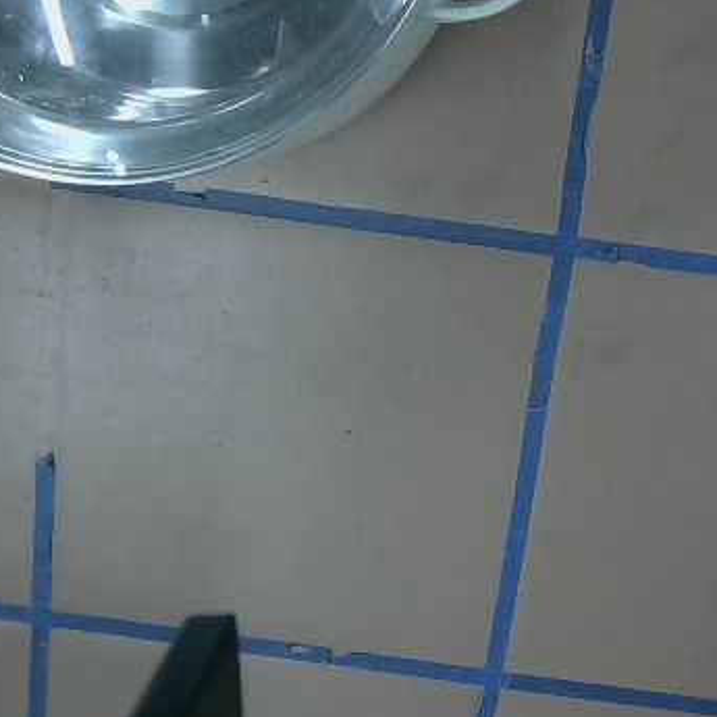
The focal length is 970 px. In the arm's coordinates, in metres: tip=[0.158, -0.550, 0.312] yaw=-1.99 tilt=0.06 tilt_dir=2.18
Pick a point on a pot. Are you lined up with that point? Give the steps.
Pot: at (194, 9)
Going straight down, the gripper lands at: (499, 295)
Error right in the image ≈ -0.124 m
Error up in the image ≈ 0.133 m
Image right, in the arm's axes = (cos(yaw), sin(yaw)) = (cos(-1.99), sin(-1.99)) = (-0.407, -0.913)
Image up, in the arm's axes = (-sin(yaw), cos(yaw)) = (0.913, -0.407)
Move = error right * image right + error up * image up = -0.124 * (-0.407, -0.913) + 0.133 * (0.913, -0.407) = (0.172, 0.059) m
New position = tip + move = (0.158, -0.550) + (0.172, 0.059) = (0.330, -0.491) m
Distance to move = sqrt(0.172^2 + 0.059^2) = 0.182 m
Lined up (within 0.02 m)? 0.182 >= 0.02, so no
